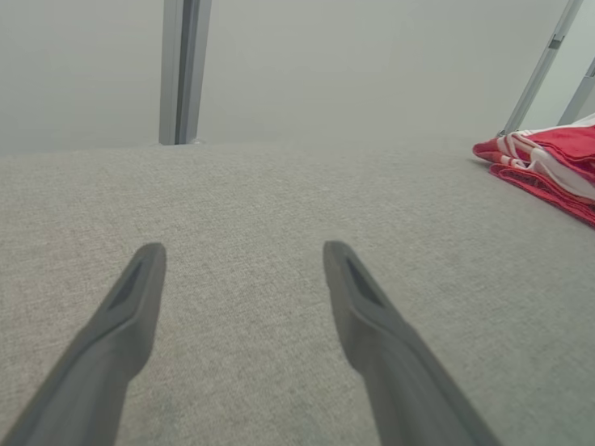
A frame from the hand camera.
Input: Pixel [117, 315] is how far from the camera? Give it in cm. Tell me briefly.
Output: The camera is separated from pixel [117, 315] by 7.2cm.
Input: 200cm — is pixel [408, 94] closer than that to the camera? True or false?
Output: true
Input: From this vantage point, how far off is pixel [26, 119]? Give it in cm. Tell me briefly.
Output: The distance between the lens and pixel [26, 119] is 47.2cm.
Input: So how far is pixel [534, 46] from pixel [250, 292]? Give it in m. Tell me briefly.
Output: distance from pixel [534, 46] to pixel [250, 292] is roughly 1.171m
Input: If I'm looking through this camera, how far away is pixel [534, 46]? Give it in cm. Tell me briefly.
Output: The distance from the camera to pixel [534, 46] is 105.8cm.
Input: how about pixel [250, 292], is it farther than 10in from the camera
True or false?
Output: false
